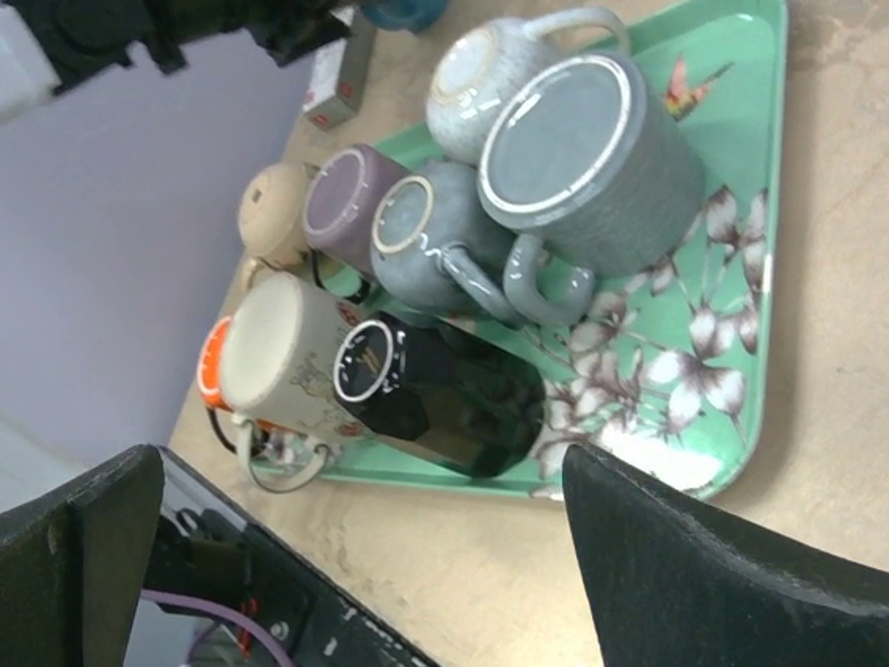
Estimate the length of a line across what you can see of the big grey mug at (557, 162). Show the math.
Real span ≈ 12.0 cm
Opposite edges: (511, 100), (639, 271)
Apparent span = √((639 - 511)² + (271 - 100)²) = 214 px
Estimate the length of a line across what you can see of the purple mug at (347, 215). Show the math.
Real span ≈ 8.1 cm
Opposite edges: (333, 257), (370, 148)
Apparent span = √((370 - 333)² + (257 - 148)²) = 115 px
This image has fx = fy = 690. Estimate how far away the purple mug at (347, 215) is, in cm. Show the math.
Depth = focal length · real span / apparent span = 690 · 8.1 / 115 = 48.6 cm
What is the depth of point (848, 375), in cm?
30.1
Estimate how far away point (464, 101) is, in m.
0.42
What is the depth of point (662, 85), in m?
0.42
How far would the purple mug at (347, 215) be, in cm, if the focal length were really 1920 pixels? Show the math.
Depth = focal length · real span / apparent span = 1920 · 8.1 / 115 = 135.2 cm
